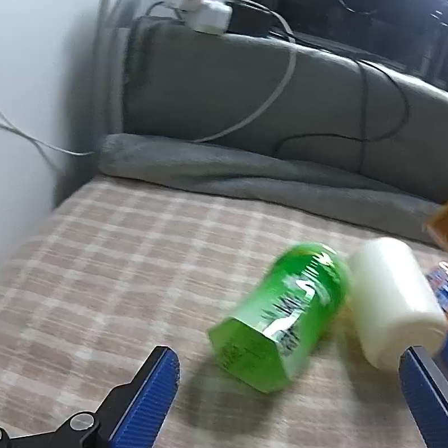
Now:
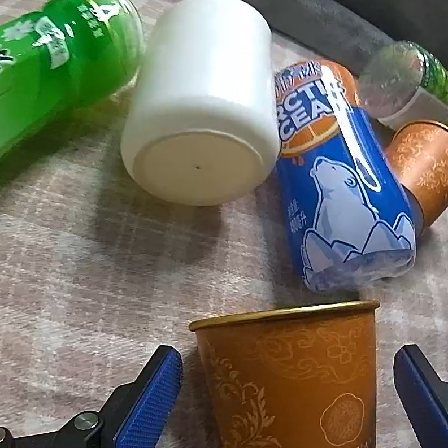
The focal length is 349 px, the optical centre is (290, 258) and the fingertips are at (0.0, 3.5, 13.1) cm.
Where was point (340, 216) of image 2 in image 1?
out of view
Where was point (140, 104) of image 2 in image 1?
[378, 322]
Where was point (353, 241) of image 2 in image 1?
out of view
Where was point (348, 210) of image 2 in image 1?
out of view
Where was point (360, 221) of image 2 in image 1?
out of view
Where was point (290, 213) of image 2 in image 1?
out of view
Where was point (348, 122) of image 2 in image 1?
out of view
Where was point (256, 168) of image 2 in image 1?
[440, 341]
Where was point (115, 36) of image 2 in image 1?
[341, 279]
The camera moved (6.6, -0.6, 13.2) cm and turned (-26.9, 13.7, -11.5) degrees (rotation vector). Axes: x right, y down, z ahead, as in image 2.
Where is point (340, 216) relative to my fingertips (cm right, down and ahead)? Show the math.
Same point in image 1: out of view, so can't triangulate
Estimated depth ≈ 15.1 cm
Right of the camera = (x − centre x) × depth ÷ focal length = (340 − 290) × 15.1 ÷ 349 = 2.2 cm
Down from the camera = (y − centre y) × depth ÷ focal length = (216 − 258) × 15.1 ÷ 349 = -1.8 cm
From the fingertips = (right, down, depth) − fingertips = (2.2, -1.8, 15.1) − (0.0, 3.5, 13.1) = (2.2, -5.3, 2.0) cm
Between the fingers? no
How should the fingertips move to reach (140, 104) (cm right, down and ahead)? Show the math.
Same point in image 1: (378, 322)
Lens distortion: too large to triangulate
Estimated depth ≈ 12.0 cm
Right of the camera ≈ -6.0 cm
Down from the camera ≈ -6.1 cm
From the fingertips = (right, down, depth) − fingertips = (-6.0, -6.1, 12.0) − (0.0, 3.5, 13.1) = (-6.0, -9.6, -1.1) cm
Between the fingers? no
